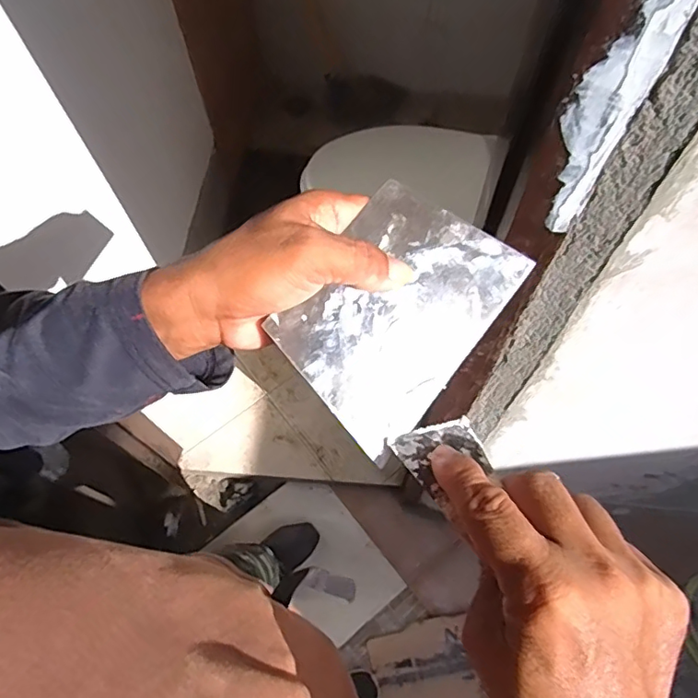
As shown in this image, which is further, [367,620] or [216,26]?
[216,26]

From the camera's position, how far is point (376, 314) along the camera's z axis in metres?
0.301

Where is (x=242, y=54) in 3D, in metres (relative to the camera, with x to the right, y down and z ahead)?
(-0.375, -1.037, 1.932)

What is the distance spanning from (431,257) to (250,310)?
4.27 inches

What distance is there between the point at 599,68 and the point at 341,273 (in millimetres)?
162

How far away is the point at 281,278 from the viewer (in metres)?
0.268

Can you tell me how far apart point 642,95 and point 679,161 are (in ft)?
0.161

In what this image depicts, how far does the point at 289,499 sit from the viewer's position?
61.69 inches

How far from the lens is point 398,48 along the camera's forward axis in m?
2.107

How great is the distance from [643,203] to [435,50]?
79.17 inches

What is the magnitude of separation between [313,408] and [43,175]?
94.5 cm

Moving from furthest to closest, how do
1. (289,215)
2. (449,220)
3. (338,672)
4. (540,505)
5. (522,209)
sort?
(338,672) > (522,209) > (449,220) > (289,215) > (540,505)

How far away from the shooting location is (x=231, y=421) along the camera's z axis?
1691 millimetres

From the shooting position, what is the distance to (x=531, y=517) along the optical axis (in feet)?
0.780

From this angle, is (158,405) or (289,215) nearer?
(289,215)

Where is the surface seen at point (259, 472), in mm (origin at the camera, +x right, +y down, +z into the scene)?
(-265, 366, 1621)

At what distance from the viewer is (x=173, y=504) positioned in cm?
157.3

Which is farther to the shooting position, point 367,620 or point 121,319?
point 367,620

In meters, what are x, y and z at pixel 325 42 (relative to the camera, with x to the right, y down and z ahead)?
(-0.094, -1.223, 2.191)

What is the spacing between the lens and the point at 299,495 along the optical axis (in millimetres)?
1576

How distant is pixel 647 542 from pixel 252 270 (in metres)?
1.311

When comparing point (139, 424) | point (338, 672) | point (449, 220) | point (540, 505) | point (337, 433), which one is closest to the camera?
point (540, 505)

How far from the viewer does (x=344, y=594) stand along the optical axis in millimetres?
670
